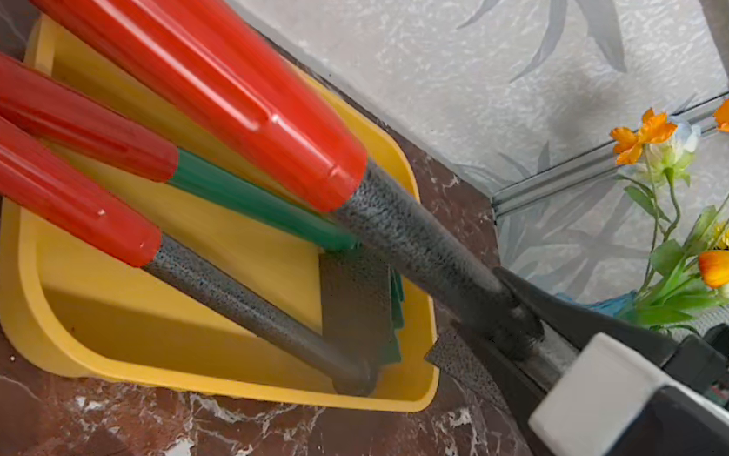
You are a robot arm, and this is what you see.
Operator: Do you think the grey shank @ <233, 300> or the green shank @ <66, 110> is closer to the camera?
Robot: the green shank
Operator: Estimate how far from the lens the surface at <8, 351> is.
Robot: about 311 millimeters
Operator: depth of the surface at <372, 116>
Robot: about 727 millimeters
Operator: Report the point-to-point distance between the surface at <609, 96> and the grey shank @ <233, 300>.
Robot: about 652 millimeters
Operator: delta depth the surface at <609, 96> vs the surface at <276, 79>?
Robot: about 659 millimeters
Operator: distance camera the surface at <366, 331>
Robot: about 488 millimeters
